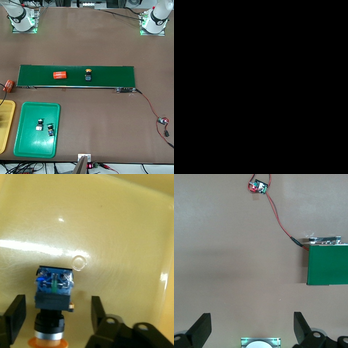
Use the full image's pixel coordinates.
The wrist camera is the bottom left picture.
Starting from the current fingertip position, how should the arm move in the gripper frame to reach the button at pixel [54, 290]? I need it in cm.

left 0.5 cm; up 1.3 cm; forward 0.3 cm

